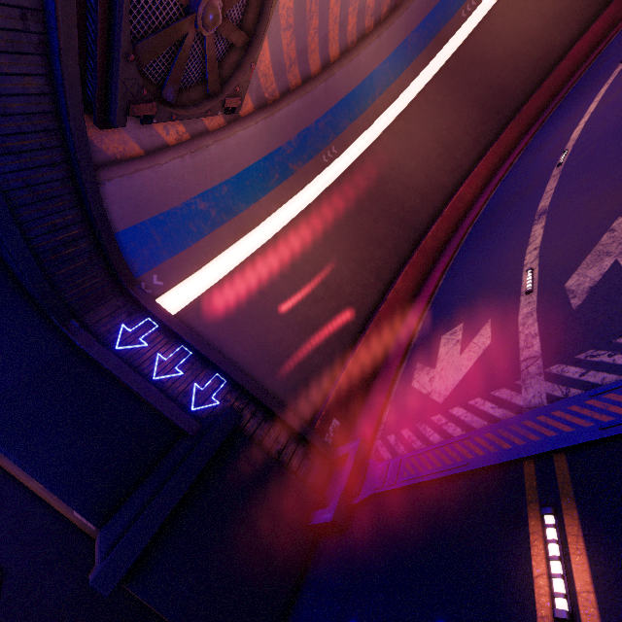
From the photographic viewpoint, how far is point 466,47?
22.5 metres

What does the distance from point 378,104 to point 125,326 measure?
2038 cm

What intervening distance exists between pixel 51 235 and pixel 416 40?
2503 centimetres

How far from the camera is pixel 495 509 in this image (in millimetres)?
4922

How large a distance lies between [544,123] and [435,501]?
24266mm

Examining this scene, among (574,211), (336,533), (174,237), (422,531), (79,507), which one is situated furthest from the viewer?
(174,237)

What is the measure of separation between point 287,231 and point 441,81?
690 inches

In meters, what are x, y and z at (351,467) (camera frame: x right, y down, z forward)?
(1.14, 4.42, 8.77)

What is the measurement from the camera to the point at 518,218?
41.1ft

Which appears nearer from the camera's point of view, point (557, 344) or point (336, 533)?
point (557, 344)

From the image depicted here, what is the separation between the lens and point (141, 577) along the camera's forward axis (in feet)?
21.2

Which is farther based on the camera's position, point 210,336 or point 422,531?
point 210,336

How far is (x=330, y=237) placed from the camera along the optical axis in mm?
16797

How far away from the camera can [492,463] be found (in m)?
5.47

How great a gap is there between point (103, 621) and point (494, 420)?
12318 mm

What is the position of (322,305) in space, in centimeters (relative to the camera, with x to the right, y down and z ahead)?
(53, -25, 1463)

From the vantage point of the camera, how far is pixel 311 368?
12750 mm

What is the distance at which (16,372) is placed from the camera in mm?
7594

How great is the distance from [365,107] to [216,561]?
76.8 ft

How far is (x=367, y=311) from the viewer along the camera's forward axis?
617 inches

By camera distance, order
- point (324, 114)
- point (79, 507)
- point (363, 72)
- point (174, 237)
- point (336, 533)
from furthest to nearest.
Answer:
1. point (363, 72)
2. point (324, 114)
3. point (174, 237)
4. point (336, 533)
5. point (79, 507)

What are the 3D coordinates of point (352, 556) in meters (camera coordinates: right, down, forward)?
(0.92, 5.44, 6.89)

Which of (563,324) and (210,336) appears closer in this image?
(563,324)
